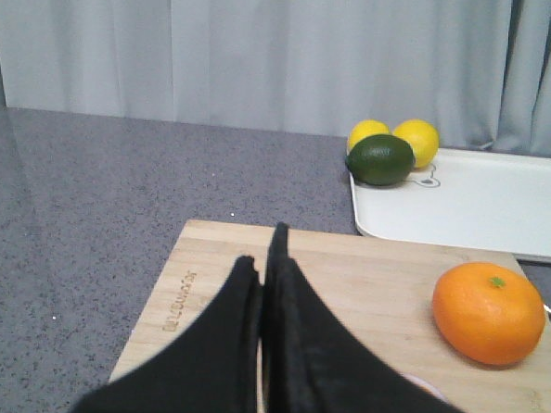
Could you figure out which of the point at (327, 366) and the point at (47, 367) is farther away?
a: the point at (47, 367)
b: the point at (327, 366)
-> a
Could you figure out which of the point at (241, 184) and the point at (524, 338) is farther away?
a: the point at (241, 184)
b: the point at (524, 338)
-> a
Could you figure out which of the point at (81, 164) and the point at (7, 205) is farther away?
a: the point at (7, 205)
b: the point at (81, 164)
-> b
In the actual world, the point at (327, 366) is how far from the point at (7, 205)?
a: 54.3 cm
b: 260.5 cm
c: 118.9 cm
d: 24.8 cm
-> a
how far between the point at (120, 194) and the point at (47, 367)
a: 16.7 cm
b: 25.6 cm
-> b
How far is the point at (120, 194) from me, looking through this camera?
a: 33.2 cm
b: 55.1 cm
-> b
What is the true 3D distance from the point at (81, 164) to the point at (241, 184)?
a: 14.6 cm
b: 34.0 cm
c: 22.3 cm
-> c
